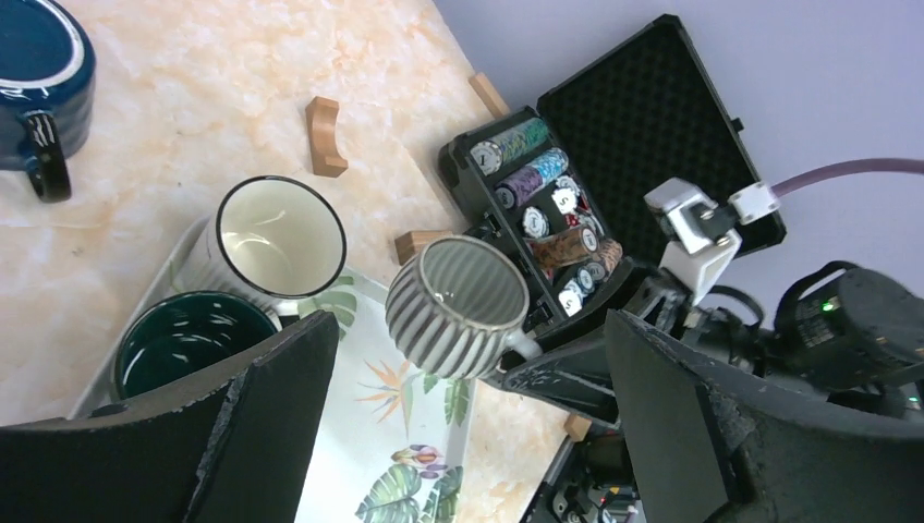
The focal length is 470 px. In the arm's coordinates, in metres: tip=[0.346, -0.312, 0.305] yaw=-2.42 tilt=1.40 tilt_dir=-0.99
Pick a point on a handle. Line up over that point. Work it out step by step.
Handle: pixel (46, 171)
Where the gripper would land: (220, 424)
Offset right in the picture ≈ -0.143 m
Offset up in the picture ≈ 0.125 m
Picture right, in the arm's axes = (cos(yaw), sin(yaw)) = (cos(-2.42), sin(-2.42)) = (-0.751, -0.661)
Picture up, in the arm's axes = (-sin(yaw), cos(yaw)) = (0.661, -0.751)
Move = offset right · picture right + offset up · picture up = -0.143 · (-0.751, -0.661) + 0.125 · (0.661, -0.751) = (0.190, 0.001) m
Goal = tip + move = (0.346, -0.312) + (0.190, 0.001) = (0.536, -0.311) m
Distance to move = √(0.190² + 0.001²) = 0.190 m
Lined up before moving (within 0.02 m)? 0.190 ≥ 0.02, so no
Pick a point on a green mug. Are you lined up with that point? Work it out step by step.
Green mug: pixel (203, 326)
Where the gripper would land: (220, 424)
Offset right in the picture ≈ -0.036 m
Offset up in the picture ≈ 0.054 m
Picture right, in the arm's axes = (cos(yaw), sin(yaw)) = (cos(-2.42), sin(-2.42)) = (-0.751, -0.661)
Picture up, in the arm's axes = (-sin(yaw), cos(yaw)) = (0.661, -0.751)
Move = offset right · picture right + offset up · picture up = -0.036 · (-0.751, -0.661) + 0.054 · (0.661, -0.751) = (0.063, -0.017) m
Goal = tip + move = (0.346, -0.312) + (0.063, -0.017) = (0.409, -0.329) m
Distance to move = √(0.063² + (-0.017)²) = 0.065 m
Lined up (within 0.02 m)? 0.065 ≥ 0.02, so no
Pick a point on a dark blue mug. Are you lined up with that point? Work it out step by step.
Dark blue mug: pixel (46, 49)
Where the gripper would land: (220, 424)
Offset right in the picture ≈ -0.162 m
Offset up in the picture ≈ 0.180 m
Picture right, in the arm's axes = (cos(yaw), sin(yaw)) = (cos(-2.42), sin(-2.42)) = (-0.751, -0.661)
Picture up, in the arm's axes = (-sin(yaw), cos(yaw)) = (0.661, -0.751)
Move = offset right · picture right + offset up · picture up = -0.162 · (-0.751, -0.661) + 0.180 · (0.661, -0.751) = (0.241, -0.028) m
Goal = tip + move = (0.346, -0.312) + (0.241, -0.028) = (0.587, -0.340) m
Distance to move = √(0.241² + (-0.028)²) = 0.243 m
Lined up (within 0.02 m)? 0.243 ≥ 0.02, so no
